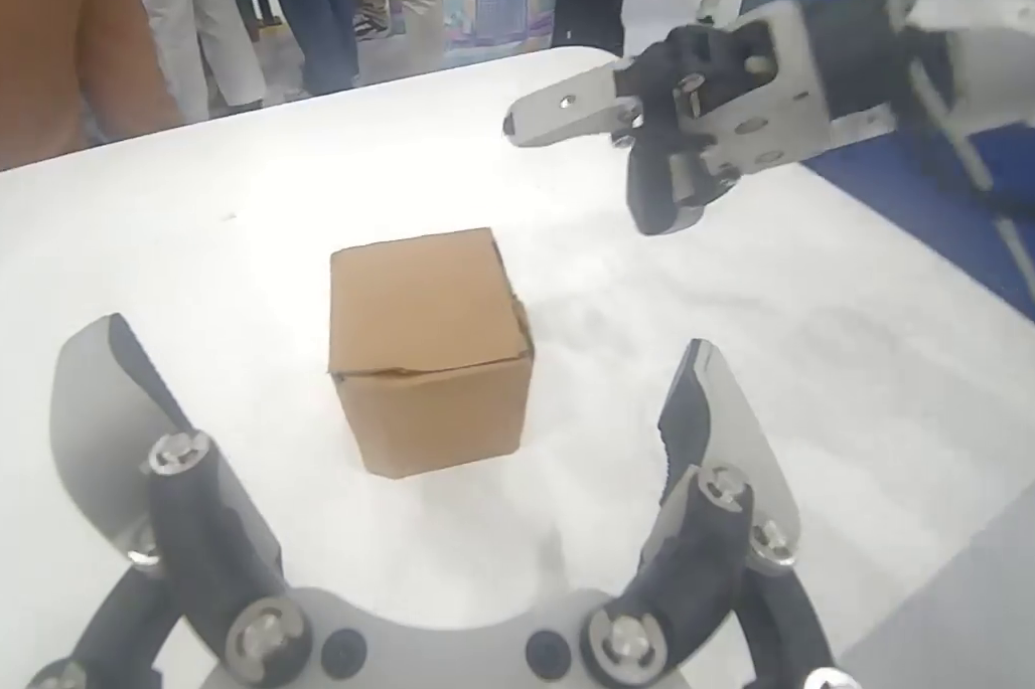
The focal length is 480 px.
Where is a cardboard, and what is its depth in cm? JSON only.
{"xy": [432, 348], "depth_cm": 19.4}
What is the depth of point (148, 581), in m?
0.073
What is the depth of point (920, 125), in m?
0.156
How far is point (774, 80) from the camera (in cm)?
16.5
